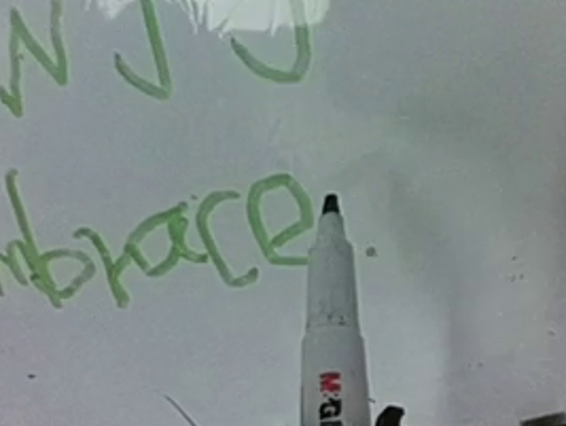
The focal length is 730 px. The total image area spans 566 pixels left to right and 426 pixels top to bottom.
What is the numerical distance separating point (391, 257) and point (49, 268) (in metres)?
0.10

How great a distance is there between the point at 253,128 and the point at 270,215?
0.078ft

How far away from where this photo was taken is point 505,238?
177mm

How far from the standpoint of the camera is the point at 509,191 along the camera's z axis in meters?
0.17

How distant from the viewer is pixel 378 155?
0.17 meters

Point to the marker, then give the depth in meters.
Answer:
(333, 371), 0.105 meters

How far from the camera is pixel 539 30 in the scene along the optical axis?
0.15 metres

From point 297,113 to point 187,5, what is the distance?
0.120 ft

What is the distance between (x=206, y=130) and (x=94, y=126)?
0.03m

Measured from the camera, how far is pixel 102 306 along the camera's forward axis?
211 millimetres

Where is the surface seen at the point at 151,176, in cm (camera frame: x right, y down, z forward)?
(-3.4, -0.9, 18.7)

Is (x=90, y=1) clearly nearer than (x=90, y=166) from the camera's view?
Yes

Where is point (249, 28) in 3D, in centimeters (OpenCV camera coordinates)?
(-0.8, -4.2, 16.5)

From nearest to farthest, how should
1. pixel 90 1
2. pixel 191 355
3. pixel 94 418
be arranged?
1. pixel 90 1
2. pixel 191 355
3. pixel 94 418

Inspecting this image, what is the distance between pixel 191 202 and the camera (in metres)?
0.19

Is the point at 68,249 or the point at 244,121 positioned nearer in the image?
the point at 244,121

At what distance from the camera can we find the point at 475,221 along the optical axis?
176 millimetres

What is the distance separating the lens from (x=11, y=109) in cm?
18.7
